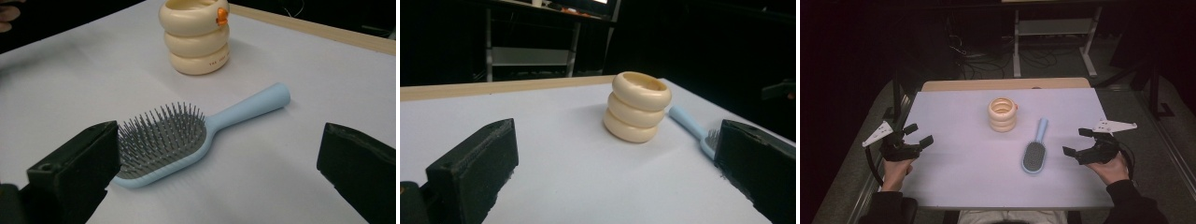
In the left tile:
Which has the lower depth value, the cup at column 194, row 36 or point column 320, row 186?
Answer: Point column 320, row 186
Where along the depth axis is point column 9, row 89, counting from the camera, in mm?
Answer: 374 mm
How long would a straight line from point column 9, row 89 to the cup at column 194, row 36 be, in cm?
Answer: 36.2 cm
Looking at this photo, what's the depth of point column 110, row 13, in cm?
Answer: 65.4 cm
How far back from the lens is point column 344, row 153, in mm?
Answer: 73 mm
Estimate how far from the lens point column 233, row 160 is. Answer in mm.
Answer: 214 mm
